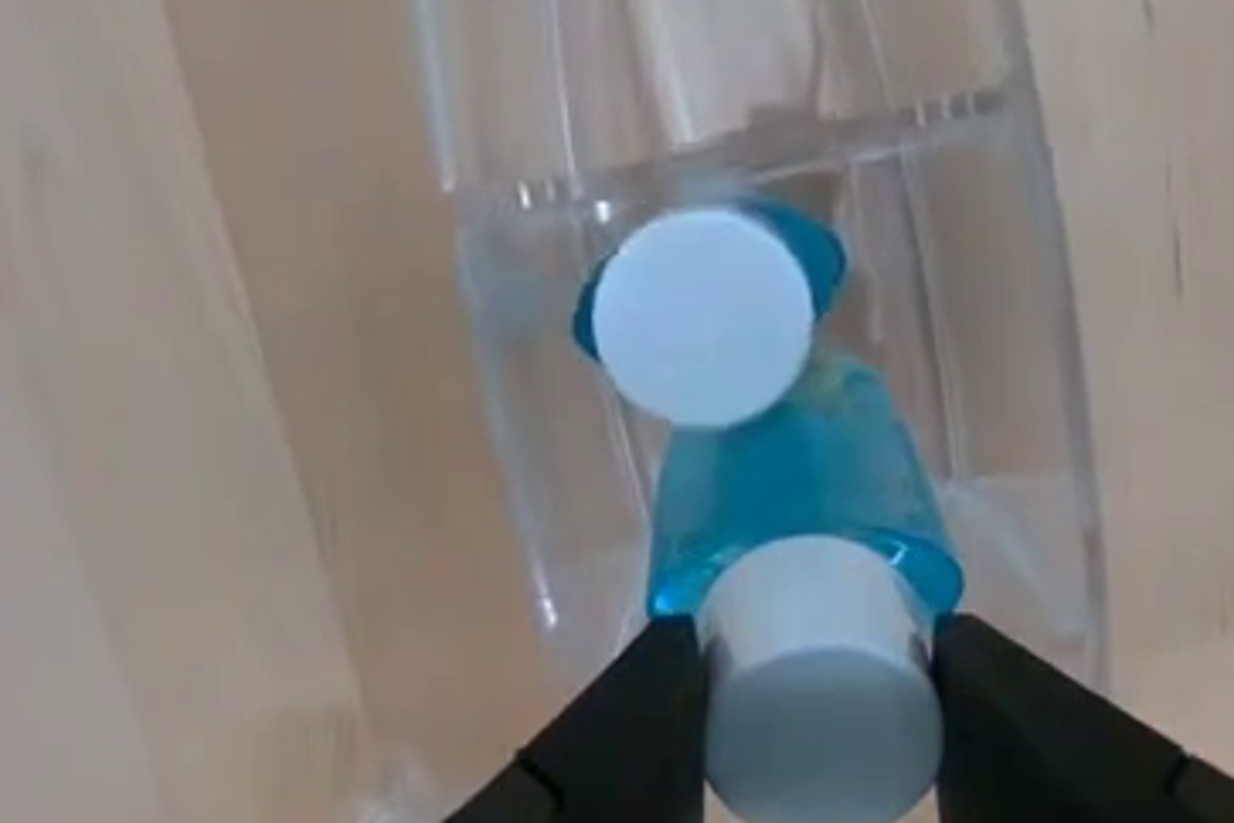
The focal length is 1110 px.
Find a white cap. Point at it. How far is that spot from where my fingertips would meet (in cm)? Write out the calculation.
Where the fingertips would meet: pixel (829, 667), depth ≈ 10.9 cm
White cap: pixel (695, 307), depth ≈ 11.1 cm
Forward = object depth − fingertip depth = 11.1 − 10.9 = 0.2 cm
Right of the fingertips ≈ -1.3 cm
Down from the fingertips ≈ -3.6 cm
Straight-line distance = √(forward² + right² + down²) = √(0.2² + (-1.3)² + (-3.6)²) = 3.8 cm
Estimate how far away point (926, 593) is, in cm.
11.5
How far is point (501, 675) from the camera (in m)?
0.224
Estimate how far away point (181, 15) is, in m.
0.193
